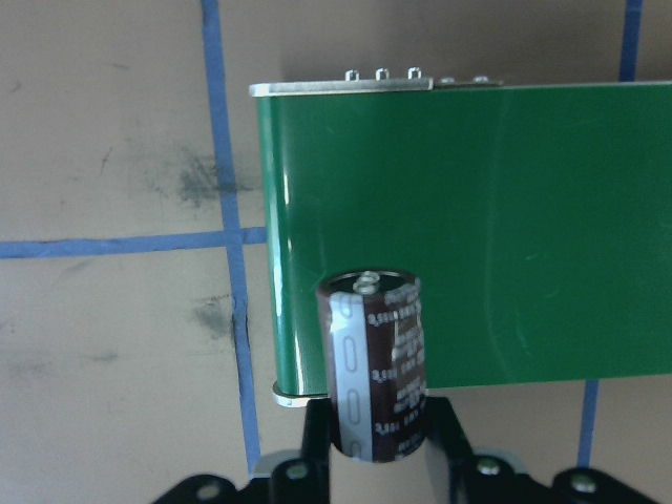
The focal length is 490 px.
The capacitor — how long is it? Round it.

The object referred to as the capacitor is roughly 6cm long.

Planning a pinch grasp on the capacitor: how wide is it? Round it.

Width-wise, the capacitor comes in at 3cm.

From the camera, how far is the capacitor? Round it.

The camera sees the capacitor at a depth of 13cm.

